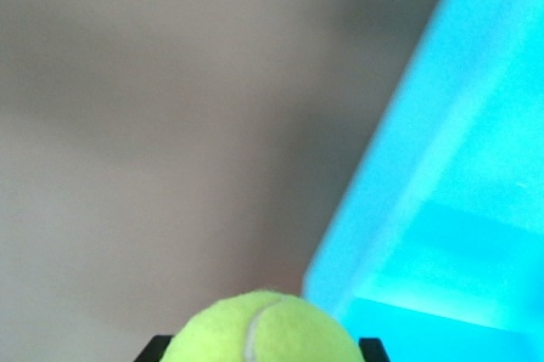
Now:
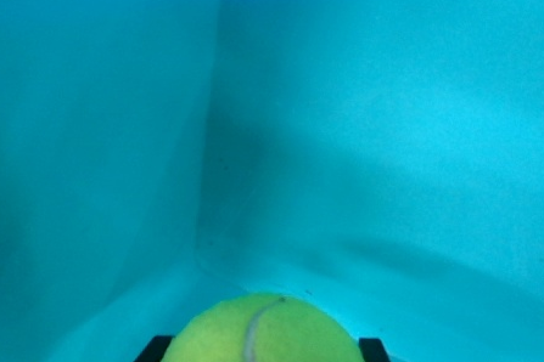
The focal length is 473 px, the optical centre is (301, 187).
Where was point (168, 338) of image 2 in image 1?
on the gripper
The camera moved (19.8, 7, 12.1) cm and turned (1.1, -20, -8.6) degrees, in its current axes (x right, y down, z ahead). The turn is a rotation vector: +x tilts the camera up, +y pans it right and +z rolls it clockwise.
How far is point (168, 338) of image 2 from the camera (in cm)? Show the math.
In image 1: it moves with the camera, so can't triangulate
Depth by eye ≈ 15.2 cm
